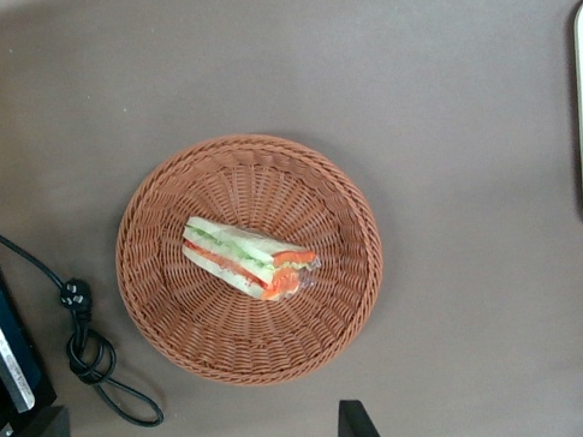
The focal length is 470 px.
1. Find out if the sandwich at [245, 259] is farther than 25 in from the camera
No
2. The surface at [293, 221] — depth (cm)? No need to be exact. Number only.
54
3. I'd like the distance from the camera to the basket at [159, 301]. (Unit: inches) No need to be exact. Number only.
21
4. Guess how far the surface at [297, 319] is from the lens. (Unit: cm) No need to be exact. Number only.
56
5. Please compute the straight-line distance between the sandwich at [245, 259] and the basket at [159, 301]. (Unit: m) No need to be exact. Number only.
0.14
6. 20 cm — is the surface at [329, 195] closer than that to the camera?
No
